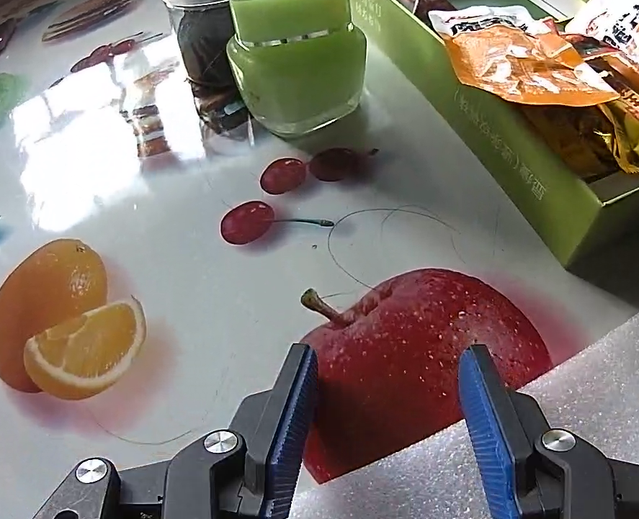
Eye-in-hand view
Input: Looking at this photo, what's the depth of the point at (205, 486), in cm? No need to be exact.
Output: Roughly 7 centimetres from the viewpoint.
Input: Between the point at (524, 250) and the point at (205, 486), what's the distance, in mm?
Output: Estimated: 130 millimetres.
